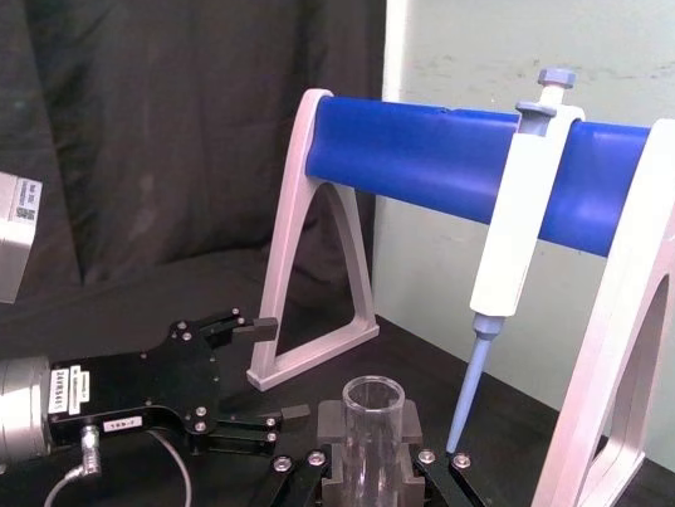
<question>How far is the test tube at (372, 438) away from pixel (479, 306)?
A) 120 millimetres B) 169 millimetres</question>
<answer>B</answer>
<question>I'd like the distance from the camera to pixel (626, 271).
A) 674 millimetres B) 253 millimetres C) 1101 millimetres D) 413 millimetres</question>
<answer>B</answer>
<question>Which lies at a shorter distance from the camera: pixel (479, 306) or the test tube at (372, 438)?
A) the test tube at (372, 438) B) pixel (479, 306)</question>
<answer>A</answer>
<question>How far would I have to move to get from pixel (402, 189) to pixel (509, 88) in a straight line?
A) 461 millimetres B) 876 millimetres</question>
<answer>A</answer>
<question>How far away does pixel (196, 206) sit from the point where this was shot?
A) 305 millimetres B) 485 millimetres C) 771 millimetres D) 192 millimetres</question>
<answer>C</answer>
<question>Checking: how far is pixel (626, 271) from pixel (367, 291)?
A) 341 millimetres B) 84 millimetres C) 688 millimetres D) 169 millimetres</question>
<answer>A</answer>
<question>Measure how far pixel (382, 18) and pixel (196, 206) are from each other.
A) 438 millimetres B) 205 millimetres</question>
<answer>A</answer>
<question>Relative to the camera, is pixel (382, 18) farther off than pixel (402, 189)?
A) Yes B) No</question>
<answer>A</answer>
